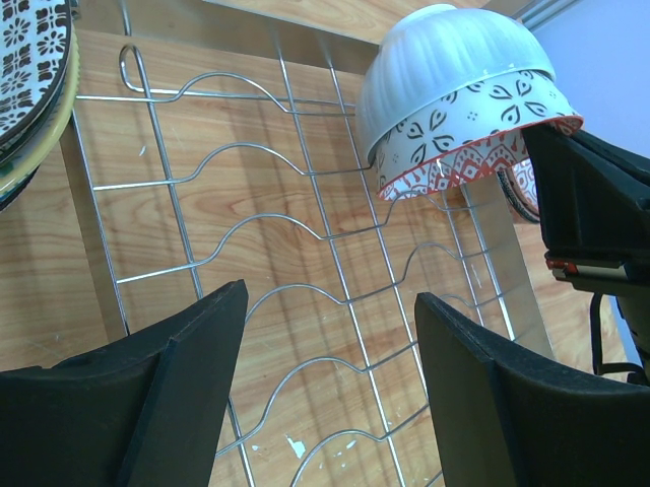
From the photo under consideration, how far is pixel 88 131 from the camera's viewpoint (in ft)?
0.66

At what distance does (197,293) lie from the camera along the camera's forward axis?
0.22m

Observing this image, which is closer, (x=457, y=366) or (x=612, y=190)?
(x=457, y=366)

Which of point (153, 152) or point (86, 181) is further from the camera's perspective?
point (153, 152)

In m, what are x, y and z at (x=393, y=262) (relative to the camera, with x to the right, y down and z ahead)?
(0.051, 0.012, 0.325)

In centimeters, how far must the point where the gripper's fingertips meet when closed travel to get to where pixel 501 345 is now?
7.0

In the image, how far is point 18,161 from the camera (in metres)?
0.10

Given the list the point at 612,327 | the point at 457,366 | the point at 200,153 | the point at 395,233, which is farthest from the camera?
the point at 612,327

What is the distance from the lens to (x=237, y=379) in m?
0.22

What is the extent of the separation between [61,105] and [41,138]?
0.037 feet

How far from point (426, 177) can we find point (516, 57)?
0.10m

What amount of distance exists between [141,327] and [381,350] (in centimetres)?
16.7

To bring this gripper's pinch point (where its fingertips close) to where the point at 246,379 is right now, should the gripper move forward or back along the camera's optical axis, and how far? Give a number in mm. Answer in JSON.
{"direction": "forward", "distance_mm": 73}

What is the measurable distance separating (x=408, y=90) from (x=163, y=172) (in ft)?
0.46

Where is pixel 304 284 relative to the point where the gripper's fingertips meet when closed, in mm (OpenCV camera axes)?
(-17, 6, 115)

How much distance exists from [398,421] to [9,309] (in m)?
0.24

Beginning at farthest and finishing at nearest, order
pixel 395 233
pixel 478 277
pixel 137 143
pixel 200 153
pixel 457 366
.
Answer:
pixel 478 277
pixel 395 233
pixel 200 153
pixel 137 143
pixel 457 366

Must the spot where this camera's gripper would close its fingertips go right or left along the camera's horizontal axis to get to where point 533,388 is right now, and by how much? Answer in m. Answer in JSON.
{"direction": "right", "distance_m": 0.033}

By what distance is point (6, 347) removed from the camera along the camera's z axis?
0.16 metres

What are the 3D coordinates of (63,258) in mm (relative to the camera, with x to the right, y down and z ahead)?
(-123, 5, 181)

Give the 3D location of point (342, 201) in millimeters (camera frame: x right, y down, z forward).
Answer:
(9, -35, 305)

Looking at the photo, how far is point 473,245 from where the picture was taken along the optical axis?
0.41m

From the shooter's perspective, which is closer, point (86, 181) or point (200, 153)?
point (86, 181)

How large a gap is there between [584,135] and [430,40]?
0.11m

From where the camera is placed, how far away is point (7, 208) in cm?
17.2

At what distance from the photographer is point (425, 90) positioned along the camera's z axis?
0.646 ft

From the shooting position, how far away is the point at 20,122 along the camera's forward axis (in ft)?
0.29
